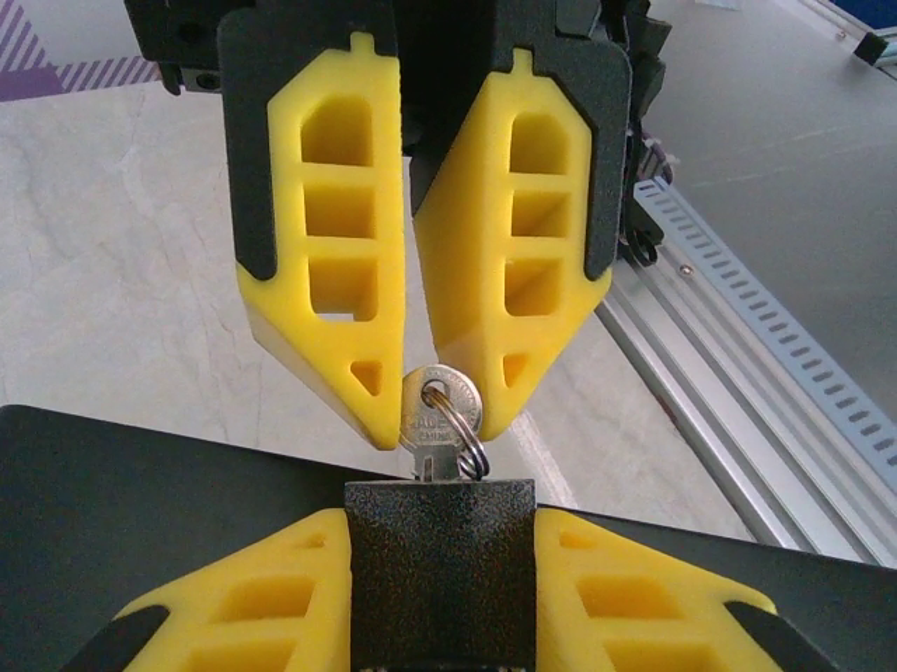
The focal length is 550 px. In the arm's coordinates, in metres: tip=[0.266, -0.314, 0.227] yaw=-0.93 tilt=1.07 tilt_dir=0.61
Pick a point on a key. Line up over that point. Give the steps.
Key: at (443, 402)
Going straight down, the gripper lands at: (445, 545)
Offset right in the picture ≈ -0.001 m
Offset up in the picture ≈ 0.021 m
Picture right, in the arm's axes = (cos(yaw), sin(yaw)) = (cos(-0.93), sin(-0.93)) = (0.598, -0.802)
Picture up, in the arm's axes = (-sin(yaw), cos(yaw)) = (0.802, 0.598)
Move = offset right * picture right + offset up * picture up = -0.001 * (0.598, -0.802) + 0.021 * (0.802, 0.598) = (0.016, 0.013) m
New position = tip + move = (0.266, -0.314) + (0.016, 0.013) = (0.282, -0.301) m
Length of the move = sqrt(0.016^2 + 0.013^2) = 0.021 m
Lined up to begin with (within 0.02 m)? 0.021 >= 0.02, so no
